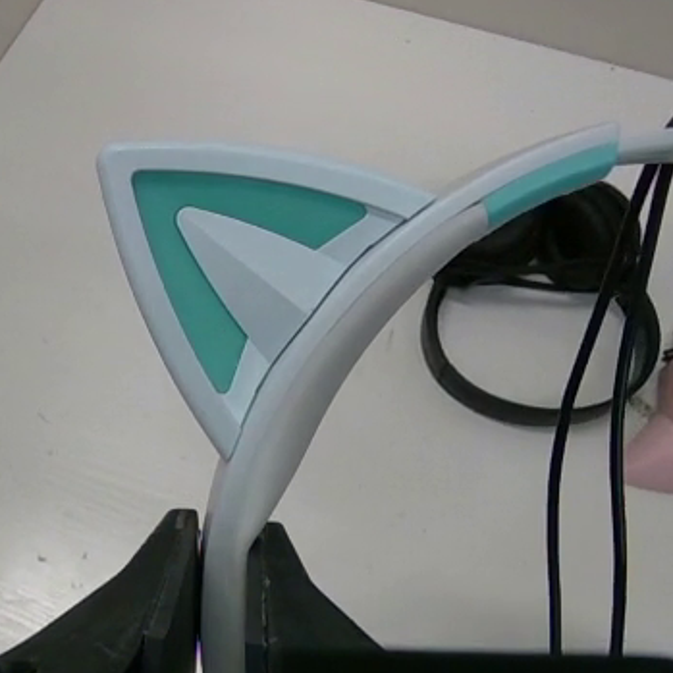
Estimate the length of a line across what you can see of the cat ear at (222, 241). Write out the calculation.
Real size ≈ 4.0 cm
Edge pixels: (106, 149), (311, 312)
Size in the image = √((311 − 106)² + (312 − 149)²) = 262 px
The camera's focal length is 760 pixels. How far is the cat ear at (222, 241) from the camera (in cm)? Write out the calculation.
Depth = focal length × real size ÷ size in the image = 760 × 4.0 ÷ 262 = 11.6 cm
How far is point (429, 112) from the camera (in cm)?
59.0
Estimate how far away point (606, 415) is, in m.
0.49
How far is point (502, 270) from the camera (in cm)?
49.4
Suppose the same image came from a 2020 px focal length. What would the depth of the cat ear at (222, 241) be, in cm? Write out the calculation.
Depth = focal length × real size ÷ size in the image = 2020 × 4.0 ÷ 262 = 30.8 cm
